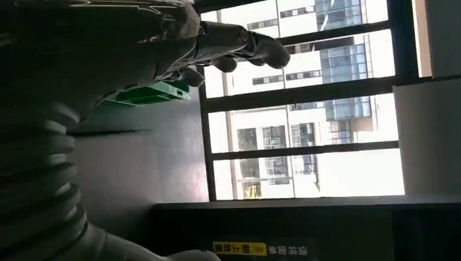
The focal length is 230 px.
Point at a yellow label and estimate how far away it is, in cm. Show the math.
Location: (239, 249)
Opposite edges: (213, 247), (266, 249)
Size in pixels = sqrt((266 - 213)**2 + (249 - 247)**2) = 53 px
Actual size ~ 9.2 cm
Distance = focal length * actual size / size in pixels = 230 * 9.2 / 53 = 39.9 cm
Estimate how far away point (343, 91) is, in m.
2.070
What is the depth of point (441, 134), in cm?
173.5
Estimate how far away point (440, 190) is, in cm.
171.7
